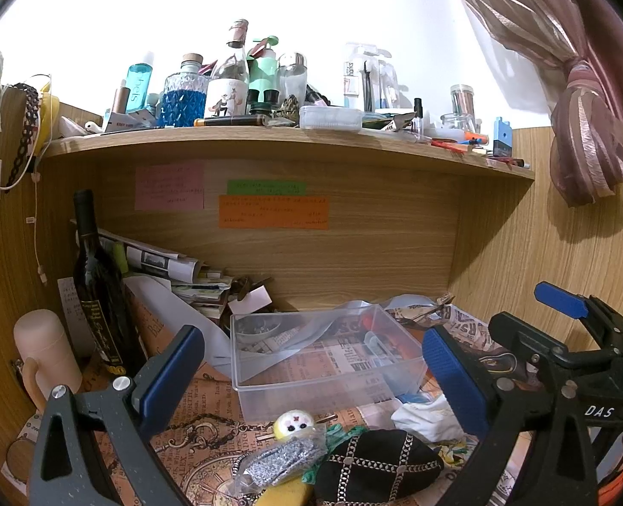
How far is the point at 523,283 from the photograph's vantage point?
0.360m

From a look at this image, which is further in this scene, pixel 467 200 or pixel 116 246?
pixel 467 200

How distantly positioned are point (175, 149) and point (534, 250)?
1.928ft

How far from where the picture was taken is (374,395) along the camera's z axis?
31.0cm

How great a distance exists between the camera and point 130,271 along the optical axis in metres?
0.325

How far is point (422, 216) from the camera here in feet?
1.767

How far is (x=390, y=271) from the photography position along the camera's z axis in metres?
0.560

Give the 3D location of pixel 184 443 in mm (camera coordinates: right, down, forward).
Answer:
(-147, 221, 218)

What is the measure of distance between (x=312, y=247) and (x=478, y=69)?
1.996 ft

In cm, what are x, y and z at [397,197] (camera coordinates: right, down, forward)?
(17.9, -11.5, 51.7)

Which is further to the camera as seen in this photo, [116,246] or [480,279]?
[480,279]

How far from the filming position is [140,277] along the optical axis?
31.4 cm

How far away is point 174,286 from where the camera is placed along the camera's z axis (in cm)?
36.5

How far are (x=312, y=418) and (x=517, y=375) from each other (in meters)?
0.375

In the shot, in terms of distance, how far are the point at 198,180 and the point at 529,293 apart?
2.092 feet

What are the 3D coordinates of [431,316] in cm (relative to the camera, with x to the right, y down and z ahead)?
(29.5, 15.7, 58.9)

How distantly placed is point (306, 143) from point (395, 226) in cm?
32.9

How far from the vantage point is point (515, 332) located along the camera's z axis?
11.0cm

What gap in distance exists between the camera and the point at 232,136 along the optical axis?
239 millimetres

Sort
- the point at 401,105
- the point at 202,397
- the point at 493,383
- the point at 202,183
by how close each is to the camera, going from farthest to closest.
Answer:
the point at 401,105, the point at 202,183, the point at 202,397, the point at 493,383

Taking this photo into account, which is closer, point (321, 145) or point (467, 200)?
point (321, 145)

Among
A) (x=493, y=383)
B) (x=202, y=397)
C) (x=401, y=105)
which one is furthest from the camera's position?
(x=401, y=105)

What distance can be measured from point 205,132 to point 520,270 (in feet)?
1.747
